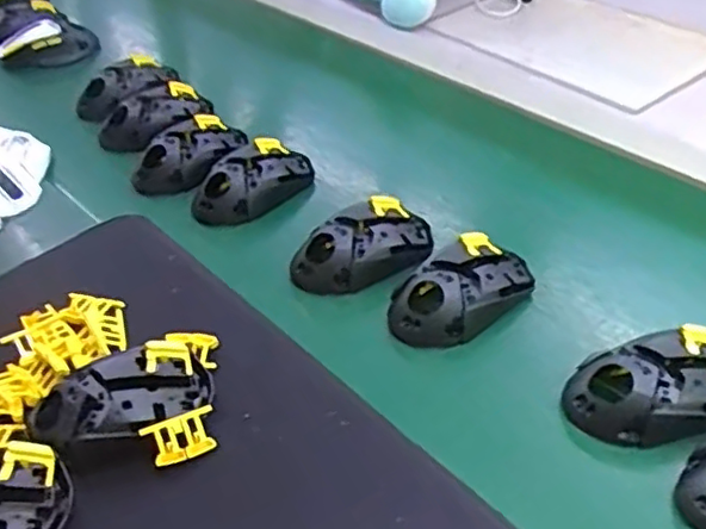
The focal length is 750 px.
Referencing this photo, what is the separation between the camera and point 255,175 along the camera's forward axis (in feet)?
2.152

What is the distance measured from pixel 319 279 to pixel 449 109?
390mm

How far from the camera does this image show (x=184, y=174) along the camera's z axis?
676mm

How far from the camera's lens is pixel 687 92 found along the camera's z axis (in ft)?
2.615

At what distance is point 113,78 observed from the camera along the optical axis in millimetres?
772

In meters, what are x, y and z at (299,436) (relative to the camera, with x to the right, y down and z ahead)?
(-0.033, 0.107, 0.464)

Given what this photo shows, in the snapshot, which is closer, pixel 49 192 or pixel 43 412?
pixel 43 412

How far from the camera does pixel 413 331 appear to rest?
0.530 metres

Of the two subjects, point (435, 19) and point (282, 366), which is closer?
point (282, 366)

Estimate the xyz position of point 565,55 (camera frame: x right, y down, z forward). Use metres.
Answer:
(0.241, -0.237, 0.866)

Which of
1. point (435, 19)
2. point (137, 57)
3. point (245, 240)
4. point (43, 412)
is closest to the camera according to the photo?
point (43, 412)

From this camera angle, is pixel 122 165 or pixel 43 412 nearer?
pixel 43 412

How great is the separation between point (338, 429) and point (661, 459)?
0.194 m

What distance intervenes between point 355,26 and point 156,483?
2.507 ft

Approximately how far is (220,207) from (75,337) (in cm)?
18.3

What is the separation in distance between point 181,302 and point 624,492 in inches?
12.93

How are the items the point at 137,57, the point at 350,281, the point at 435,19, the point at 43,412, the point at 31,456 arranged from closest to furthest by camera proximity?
the point at 31,456 → the point at 43,412 → the point at 350,281 → the point at 137,57 → the point at 435,19

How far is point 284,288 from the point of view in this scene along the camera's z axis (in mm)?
585

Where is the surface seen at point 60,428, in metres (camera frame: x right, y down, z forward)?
(-0.175, 0.098, 0.443)

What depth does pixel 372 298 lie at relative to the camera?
0.571m

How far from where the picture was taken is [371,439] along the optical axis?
1.507ft

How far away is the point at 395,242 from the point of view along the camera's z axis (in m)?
0.589

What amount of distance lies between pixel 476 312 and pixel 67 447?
284mm
